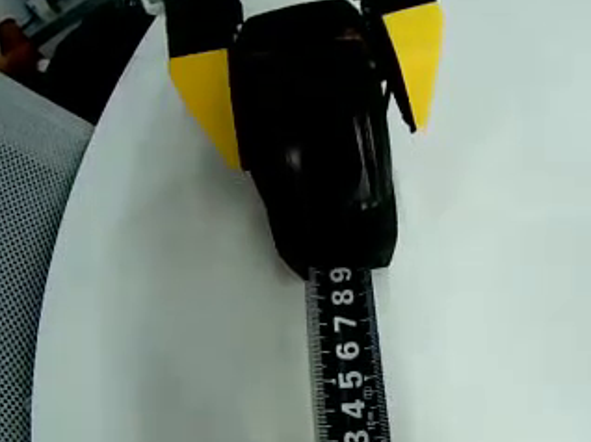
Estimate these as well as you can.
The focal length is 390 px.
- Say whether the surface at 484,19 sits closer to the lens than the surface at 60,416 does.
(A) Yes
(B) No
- B
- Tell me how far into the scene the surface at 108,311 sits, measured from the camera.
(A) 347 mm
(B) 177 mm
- B
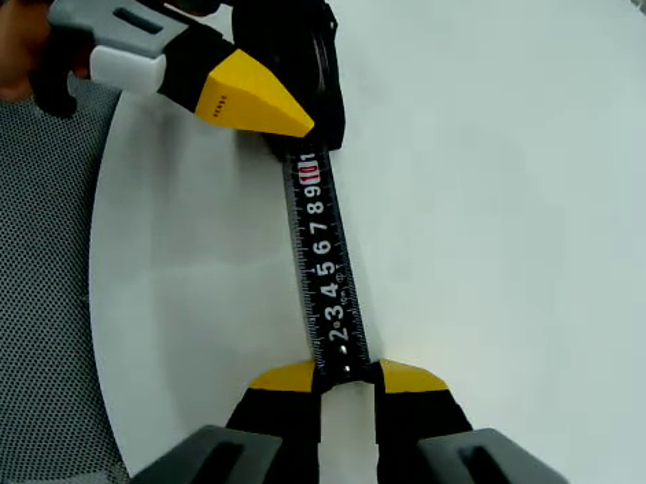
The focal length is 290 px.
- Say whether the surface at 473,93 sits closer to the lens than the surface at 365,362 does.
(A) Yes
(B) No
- B
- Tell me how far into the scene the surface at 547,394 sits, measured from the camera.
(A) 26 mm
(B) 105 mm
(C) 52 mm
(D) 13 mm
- B
